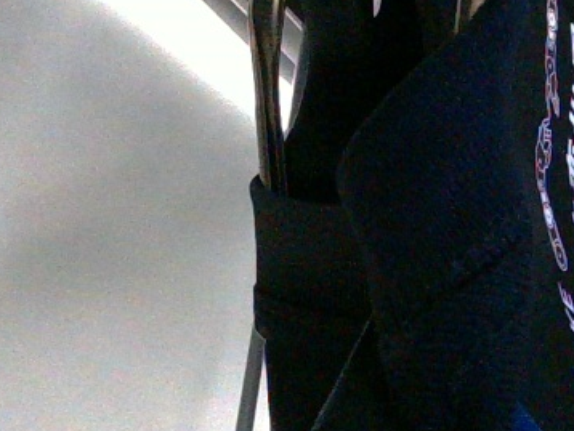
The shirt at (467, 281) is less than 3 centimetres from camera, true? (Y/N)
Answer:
N
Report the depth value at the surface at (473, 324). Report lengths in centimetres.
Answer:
6.3
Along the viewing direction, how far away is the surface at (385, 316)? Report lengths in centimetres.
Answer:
6.7
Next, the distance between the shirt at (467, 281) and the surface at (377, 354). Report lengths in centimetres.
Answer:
1.5
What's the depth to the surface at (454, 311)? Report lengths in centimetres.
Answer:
6.3
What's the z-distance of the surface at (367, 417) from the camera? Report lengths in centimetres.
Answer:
6.7
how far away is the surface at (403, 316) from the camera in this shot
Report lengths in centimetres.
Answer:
6.5
